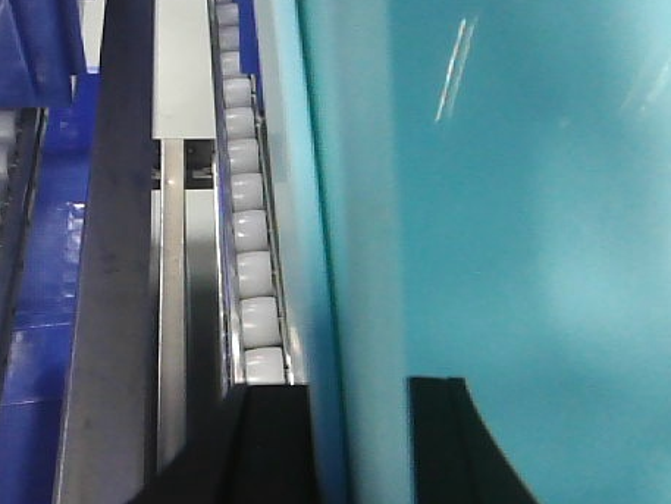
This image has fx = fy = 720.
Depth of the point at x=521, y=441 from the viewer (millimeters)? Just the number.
216

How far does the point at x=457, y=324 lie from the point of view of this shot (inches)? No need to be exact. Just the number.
9

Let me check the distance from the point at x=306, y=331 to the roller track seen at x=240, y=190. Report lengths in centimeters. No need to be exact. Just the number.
43

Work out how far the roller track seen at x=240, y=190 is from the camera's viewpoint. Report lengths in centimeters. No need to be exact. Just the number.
52

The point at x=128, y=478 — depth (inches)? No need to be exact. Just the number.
14

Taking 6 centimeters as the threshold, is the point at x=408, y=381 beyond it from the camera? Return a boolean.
True

